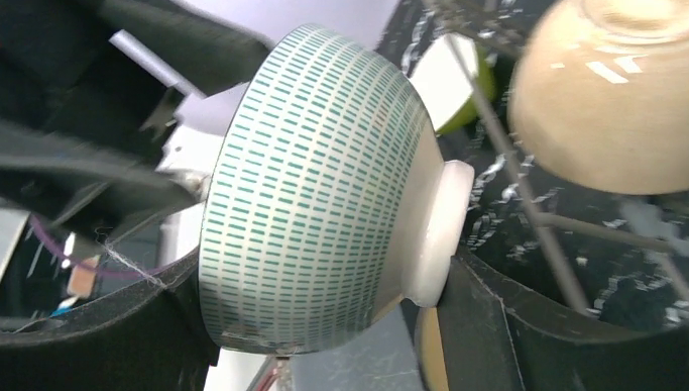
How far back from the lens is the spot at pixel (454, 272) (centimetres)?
around 11.5 cm
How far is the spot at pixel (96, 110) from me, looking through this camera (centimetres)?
around 20.8 cm
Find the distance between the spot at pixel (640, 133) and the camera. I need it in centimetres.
around 17.7 cm
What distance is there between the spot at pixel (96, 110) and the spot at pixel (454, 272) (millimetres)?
around 183 mm
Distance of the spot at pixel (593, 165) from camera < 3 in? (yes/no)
no
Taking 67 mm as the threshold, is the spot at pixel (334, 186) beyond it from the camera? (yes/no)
yes
